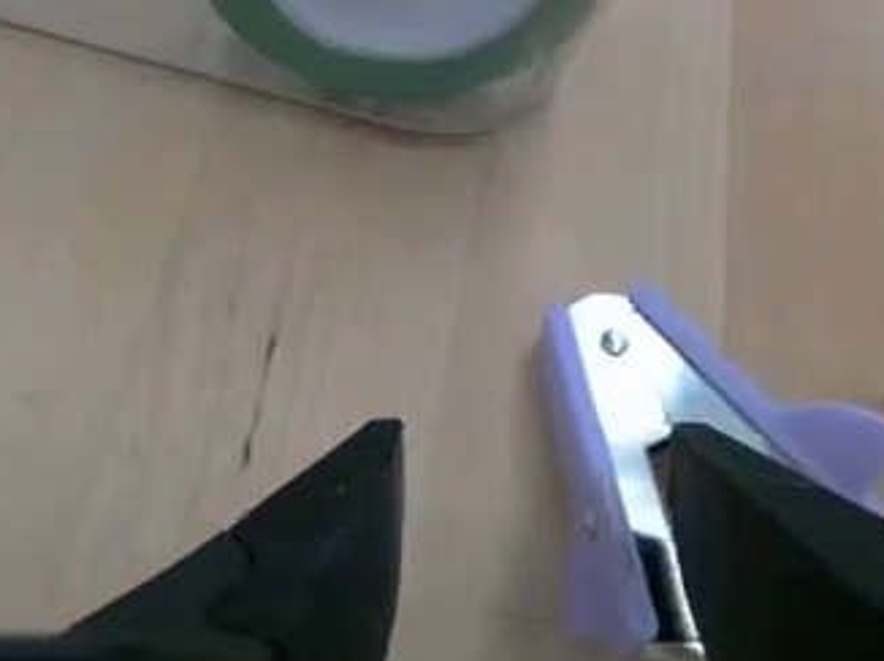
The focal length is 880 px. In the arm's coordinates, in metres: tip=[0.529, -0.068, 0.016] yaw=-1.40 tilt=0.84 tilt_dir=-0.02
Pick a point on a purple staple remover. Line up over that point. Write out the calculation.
Purple staple remover: at (638, 372)
Where the gripper would land: (497, 508)
Gap right in the picture ≈ 0.020 m
Gap up in the picture ≈ 0.019 m
Picture right, in the arm's axes = (cos(yaw), sin(yaw)) = (cos(-1.40), sin(-1.40)) = (0.170, -0.985)
Picture up, in the arm's axes = (-sin(yaw), cos(yaw)) = (0.985, 0.170)
Move = gap right · picture right + gap up · picture up = 0.020 · (0.170, -0.985) + 0.019 · (0.985, 0.170) = (0.022, -0.016) m
Target = tip + move = (0.529, -0.068) + (0.022, -0.016) = (0.551, -0.084) m
Distance to move = √(0.022² + (-0.016)²) = 0.027 m
Already lined up (within 0.02 m)? 0.027 ≥ 0.02, so no
